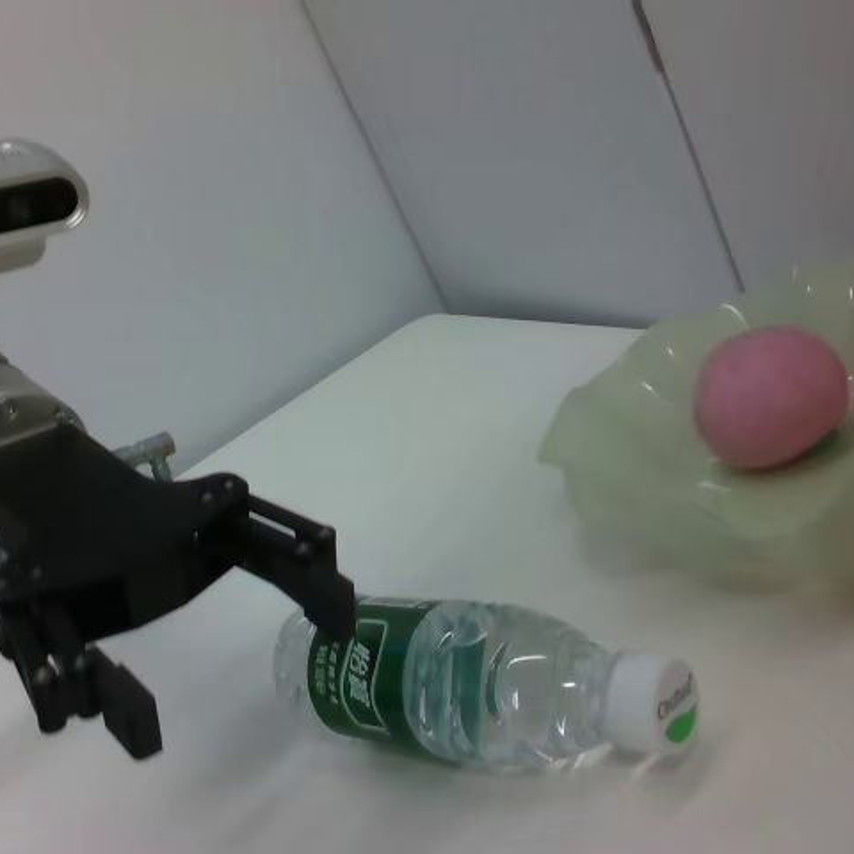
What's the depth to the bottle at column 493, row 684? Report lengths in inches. 15.1
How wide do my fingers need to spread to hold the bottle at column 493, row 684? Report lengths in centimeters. 6.0
